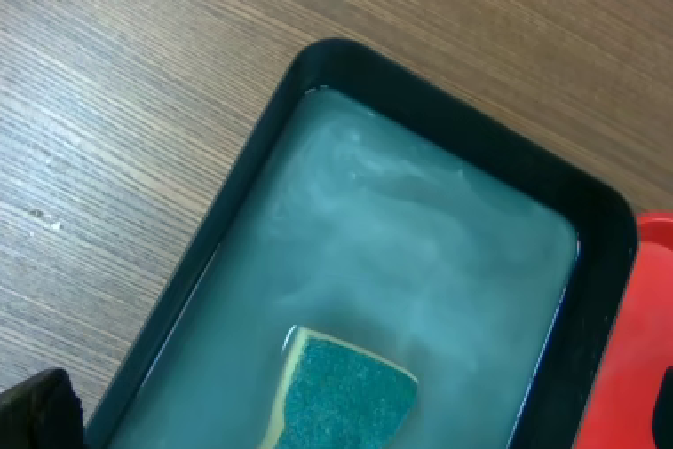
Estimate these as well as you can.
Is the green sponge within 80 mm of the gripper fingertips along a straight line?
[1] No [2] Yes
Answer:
[1] No
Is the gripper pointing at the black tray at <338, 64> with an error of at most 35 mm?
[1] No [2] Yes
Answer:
[2] Yes
